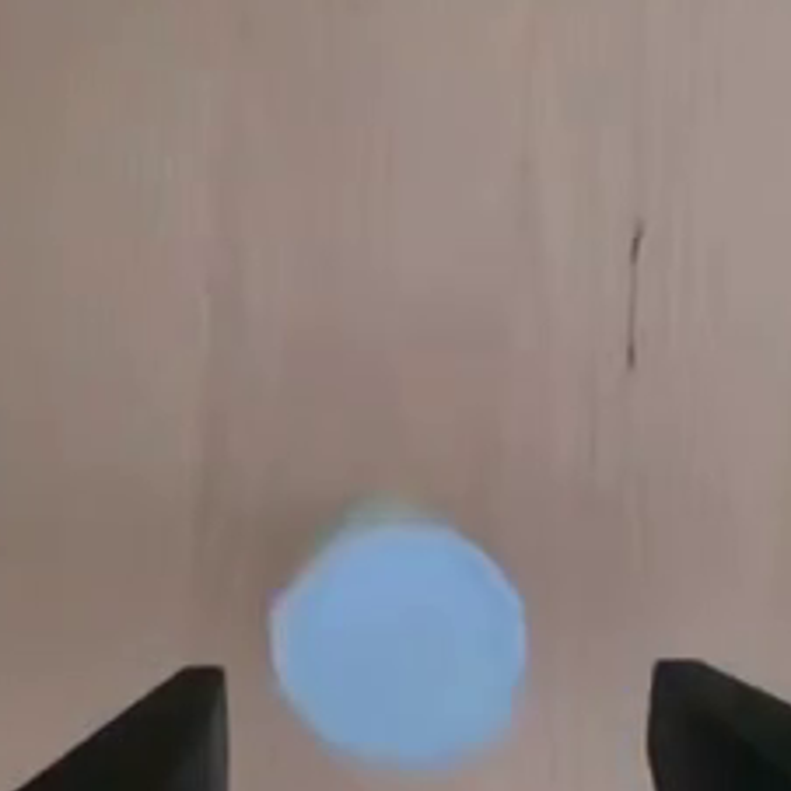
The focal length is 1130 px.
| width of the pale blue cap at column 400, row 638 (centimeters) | 2.8 |
